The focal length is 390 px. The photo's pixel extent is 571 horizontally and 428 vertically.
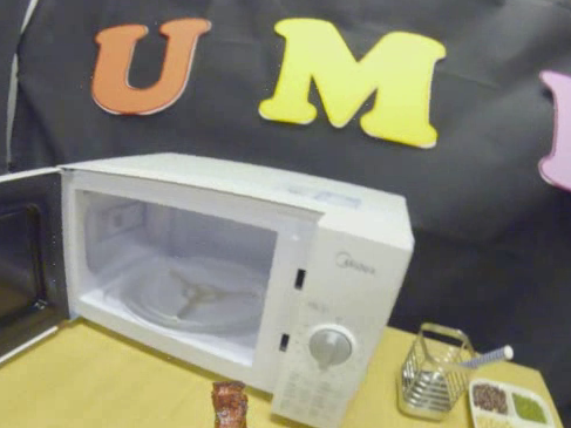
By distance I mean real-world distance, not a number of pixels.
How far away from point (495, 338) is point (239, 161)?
68.5cm

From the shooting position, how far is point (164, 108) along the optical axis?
79.1cm

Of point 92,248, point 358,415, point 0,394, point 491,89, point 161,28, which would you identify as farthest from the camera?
point 161,28

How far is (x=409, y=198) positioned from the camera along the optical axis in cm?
71.0

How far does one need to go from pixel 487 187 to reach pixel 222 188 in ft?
1.790

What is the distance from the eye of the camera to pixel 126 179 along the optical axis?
389mm

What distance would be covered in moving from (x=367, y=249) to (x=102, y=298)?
38.8 centimetres

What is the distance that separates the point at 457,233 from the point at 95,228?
0.636 meters

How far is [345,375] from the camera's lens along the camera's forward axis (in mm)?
327

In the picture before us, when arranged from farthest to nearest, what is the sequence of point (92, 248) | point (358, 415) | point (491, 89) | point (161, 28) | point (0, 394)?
point (161, 28) > point (491, 89) > point (92, 248) > point (358, 415) > point (0, 394)

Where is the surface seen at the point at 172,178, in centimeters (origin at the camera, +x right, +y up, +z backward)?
(-11.3, 4.4, -37.7)

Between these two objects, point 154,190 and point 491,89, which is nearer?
point 154,190

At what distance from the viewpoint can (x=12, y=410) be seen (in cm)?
27.0

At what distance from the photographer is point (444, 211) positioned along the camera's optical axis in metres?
0.692

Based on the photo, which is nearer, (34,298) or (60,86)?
(34,298)

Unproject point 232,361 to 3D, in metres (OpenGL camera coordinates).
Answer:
(-0.058, -0.192, -0.400)

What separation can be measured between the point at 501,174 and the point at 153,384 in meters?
0.720

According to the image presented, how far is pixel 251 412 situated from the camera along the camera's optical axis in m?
0.365

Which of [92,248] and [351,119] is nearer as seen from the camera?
[92,248]

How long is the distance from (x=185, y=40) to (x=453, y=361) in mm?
848

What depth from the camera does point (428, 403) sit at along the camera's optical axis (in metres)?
0.404

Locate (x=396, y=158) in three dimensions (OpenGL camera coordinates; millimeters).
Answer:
(216, 129, -708)

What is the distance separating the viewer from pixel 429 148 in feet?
2.258
